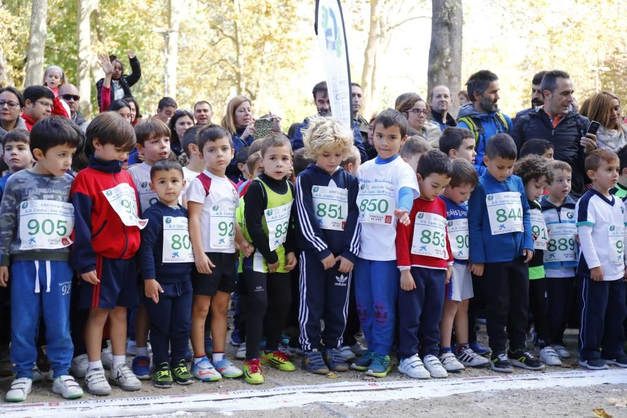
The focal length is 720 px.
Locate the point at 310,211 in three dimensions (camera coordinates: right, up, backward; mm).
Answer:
(-22, -20, -5641)

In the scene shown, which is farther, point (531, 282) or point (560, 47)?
point (560, 47)

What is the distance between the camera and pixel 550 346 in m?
6.50

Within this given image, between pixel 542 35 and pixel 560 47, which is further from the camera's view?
pixel 560 47

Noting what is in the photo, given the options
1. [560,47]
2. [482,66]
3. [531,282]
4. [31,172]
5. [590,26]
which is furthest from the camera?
[482,66]

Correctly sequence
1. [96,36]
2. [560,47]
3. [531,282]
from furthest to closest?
[96,36] → [560,47] → [531,282]

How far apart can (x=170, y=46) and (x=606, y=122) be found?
81.4 ft

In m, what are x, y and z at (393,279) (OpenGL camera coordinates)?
(0.64, -0.57, -5.77)

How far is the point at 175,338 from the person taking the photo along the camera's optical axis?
5262 mm

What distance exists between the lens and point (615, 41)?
29594 mm

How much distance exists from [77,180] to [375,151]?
353 centimetres

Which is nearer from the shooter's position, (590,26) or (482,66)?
(590,26)

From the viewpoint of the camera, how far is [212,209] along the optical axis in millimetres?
5387

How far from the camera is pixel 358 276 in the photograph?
5887mm

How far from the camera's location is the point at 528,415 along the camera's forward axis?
4.73m

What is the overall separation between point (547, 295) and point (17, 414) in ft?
14.9

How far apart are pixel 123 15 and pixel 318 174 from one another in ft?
86.1

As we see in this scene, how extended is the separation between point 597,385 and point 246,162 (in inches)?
143

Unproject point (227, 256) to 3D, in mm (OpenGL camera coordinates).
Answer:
(-656, -365, -5488)

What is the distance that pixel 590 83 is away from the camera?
38000 mm

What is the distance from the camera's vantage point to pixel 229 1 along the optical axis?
31.5m

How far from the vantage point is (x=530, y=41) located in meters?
26.2

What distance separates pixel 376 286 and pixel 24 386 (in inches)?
106
